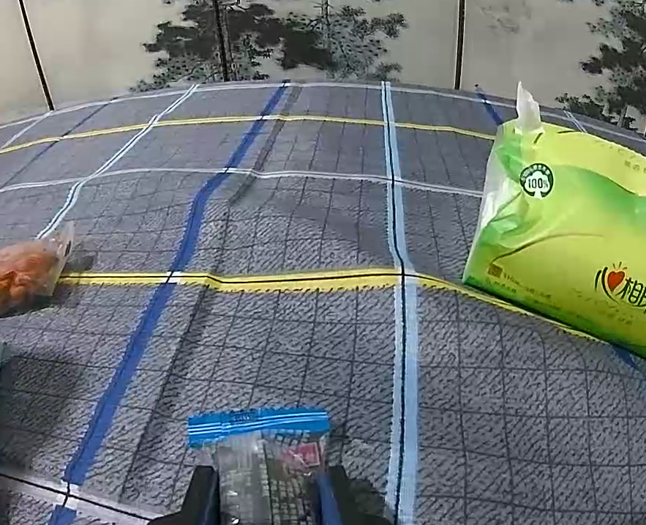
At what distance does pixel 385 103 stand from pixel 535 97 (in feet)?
2.297

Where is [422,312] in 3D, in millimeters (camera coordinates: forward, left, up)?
(165, -37, -18)

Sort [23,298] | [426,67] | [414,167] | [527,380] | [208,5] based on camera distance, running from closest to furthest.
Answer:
1. [527,380]
2. [23,298]
3. [414,167]
4. [208,5]
5. [426,67]

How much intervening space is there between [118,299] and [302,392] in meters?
0.097

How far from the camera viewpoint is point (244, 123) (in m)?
0.358

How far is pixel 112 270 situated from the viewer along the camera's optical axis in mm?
204

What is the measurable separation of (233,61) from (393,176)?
0.742 meters

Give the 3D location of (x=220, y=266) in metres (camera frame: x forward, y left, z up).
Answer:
(0.201, 0.046, -0.001)

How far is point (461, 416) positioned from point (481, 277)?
0.212ft

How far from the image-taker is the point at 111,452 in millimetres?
124

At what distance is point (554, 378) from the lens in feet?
0.471

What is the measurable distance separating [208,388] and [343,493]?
0.071 m

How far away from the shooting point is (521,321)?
16.2 cm

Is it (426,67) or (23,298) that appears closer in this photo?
(23,298)

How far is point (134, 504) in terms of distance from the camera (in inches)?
4.36

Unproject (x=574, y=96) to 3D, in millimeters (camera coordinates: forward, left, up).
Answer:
(868, -575, 407)

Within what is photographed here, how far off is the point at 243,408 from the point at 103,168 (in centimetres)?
24.8

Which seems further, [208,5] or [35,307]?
[208,5]

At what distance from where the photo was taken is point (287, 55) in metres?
0.872

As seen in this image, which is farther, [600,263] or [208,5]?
[208,5]

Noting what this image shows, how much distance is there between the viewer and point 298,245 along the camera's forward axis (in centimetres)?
21.2

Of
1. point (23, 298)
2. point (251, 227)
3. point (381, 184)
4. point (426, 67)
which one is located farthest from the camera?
point (426, 67)

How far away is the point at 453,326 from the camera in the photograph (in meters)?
0.160
